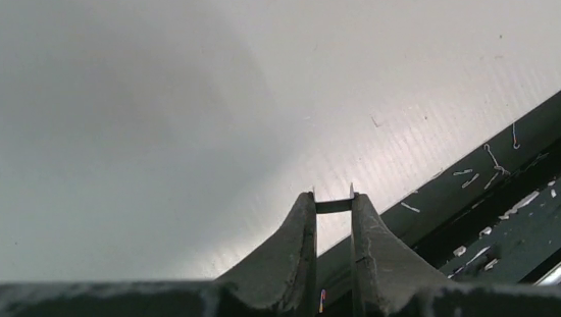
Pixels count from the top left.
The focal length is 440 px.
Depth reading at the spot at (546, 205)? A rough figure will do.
approx. 224 mm
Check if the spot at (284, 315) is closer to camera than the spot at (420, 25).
yes
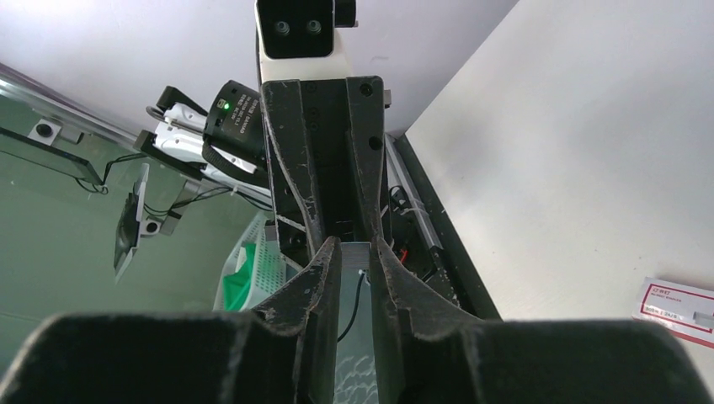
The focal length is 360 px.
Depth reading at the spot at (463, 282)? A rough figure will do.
approx. 472 mm
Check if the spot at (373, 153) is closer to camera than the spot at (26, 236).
yes
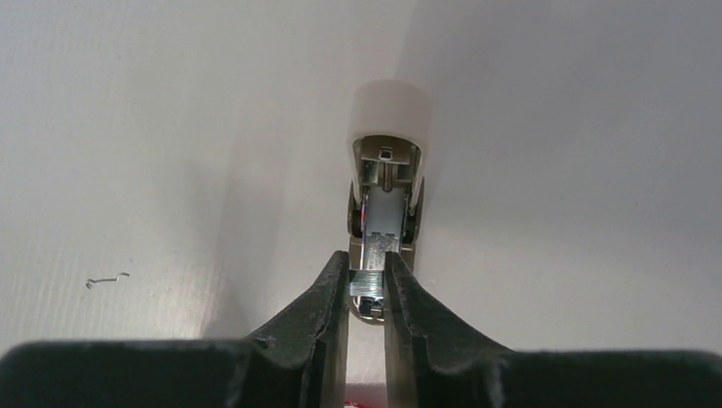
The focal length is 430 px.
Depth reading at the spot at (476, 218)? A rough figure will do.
approx. 180 mm
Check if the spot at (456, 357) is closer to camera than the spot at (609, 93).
yes
